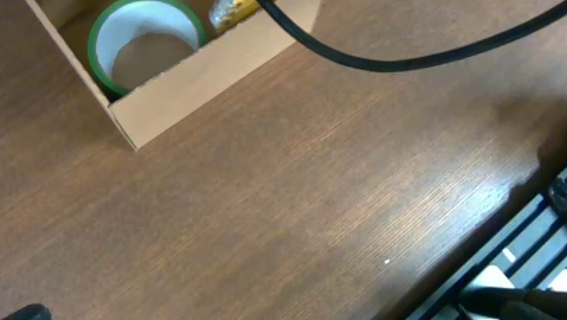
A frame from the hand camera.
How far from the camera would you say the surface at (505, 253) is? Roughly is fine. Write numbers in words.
three hundred seventy-three millimetres
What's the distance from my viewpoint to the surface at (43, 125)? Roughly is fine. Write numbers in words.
three hundred seventy-two millimetres
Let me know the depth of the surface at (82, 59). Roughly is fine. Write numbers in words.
three hundred ninety millimetres
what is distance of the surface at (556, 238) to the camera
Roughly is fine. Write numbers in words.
three hundred eighty-four millimetres
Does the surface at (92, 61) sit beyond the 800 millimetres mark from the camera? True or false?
false
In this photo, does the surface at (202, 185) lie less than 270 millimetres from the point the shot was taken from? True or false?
false
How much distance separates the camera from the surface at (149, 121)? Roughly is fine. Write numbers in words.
three hundred forty-five millimetres
